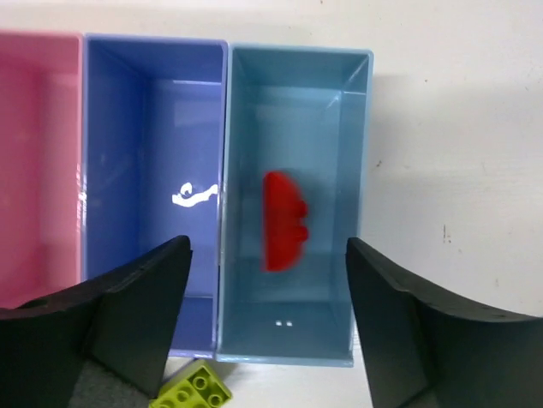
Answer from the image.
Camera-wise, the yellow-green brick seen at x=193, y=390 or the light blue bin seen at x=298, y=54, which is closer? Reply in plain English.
Of the yellow-green brick seen at x=193, y=390 and the light blue bin seen at x=298, y=54, the shallower in depth is the light blue bin.
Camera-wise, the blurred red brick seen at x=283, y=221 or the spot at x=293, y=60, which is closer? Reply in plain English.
Of the blurred red brick seen at x=283, y=221 and the spot at x=293, y=60, the shallower in depth is the spot at x=293, y=60.
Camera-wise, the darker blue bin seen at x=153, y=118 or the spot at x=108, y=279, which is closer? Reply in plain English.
Of the darker blue bin seen at x=153, y=118 and the spot at x=108, y=279, the shallower in depth is the spot at x=108, y=279.
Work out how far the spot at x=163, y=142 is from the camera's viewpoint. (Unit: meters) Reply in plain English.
The camera is separated from the spot at x=163, y=142 by 0.245 meters.
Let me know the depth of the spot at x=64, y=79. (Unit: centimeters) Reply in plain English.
Seen from the camera, the spot at x=64, y=79 lies at a depth of 24.1 centimeters.
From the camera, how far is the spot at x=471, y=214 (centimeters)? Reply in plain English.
From where the picture was taken, the spot at x=471, y=214 is about 24.5 centimeters away.
